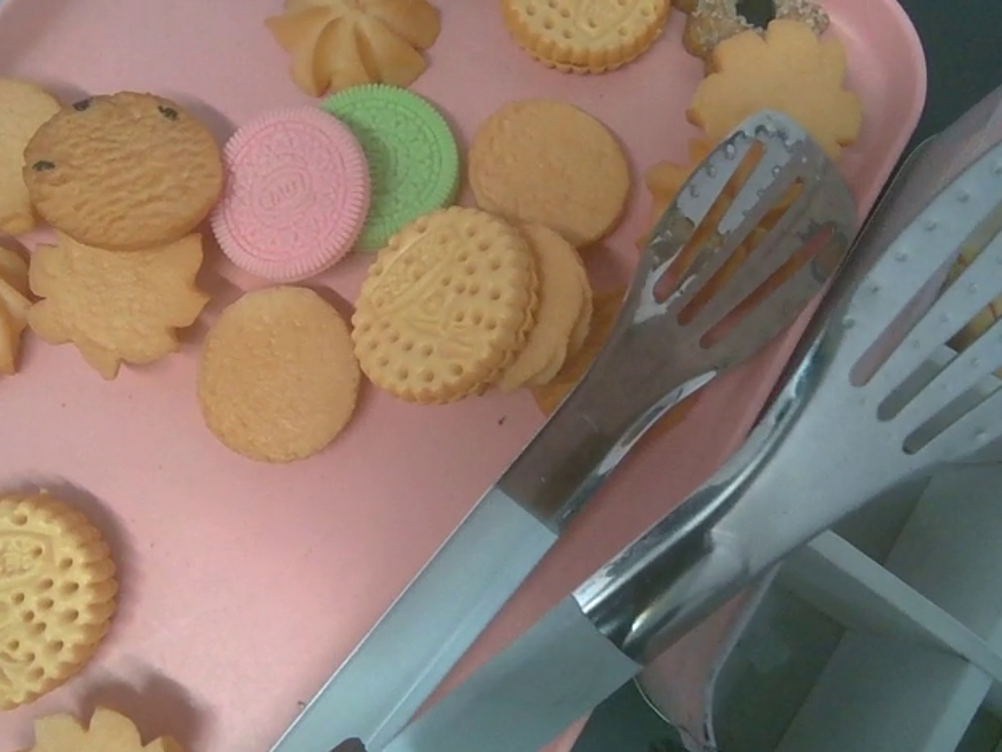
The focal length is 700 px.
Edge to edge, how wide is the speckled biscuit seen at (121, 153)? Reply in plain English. Somewhere near 43 mm.
